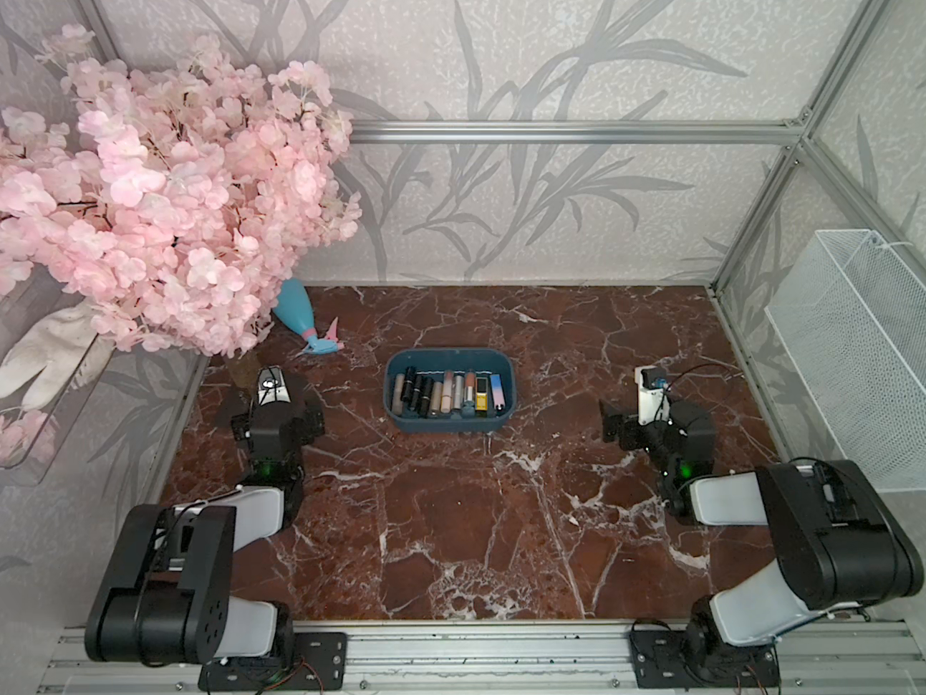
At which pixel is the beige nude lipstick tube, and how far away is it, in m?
(397, 407), 1.006 m
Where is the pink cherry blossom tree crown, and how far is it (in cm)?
(198, 237), 64.8 cm
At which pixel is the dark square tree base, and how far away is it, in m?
(239, 413), 0.854 m
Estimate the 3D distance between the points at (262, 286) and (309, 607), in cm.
49.0
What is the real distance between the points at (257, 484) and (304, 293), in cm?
55.7
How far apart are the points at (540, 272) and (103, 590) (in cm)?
102.8
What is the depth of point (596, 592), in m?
0.81
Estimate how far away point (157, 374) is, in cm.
103.7
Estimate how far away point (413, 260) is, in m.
1.23
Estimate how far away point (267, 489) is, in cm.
64.5
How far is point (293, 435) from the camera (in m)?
0.73
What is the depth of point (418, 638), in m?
0.78
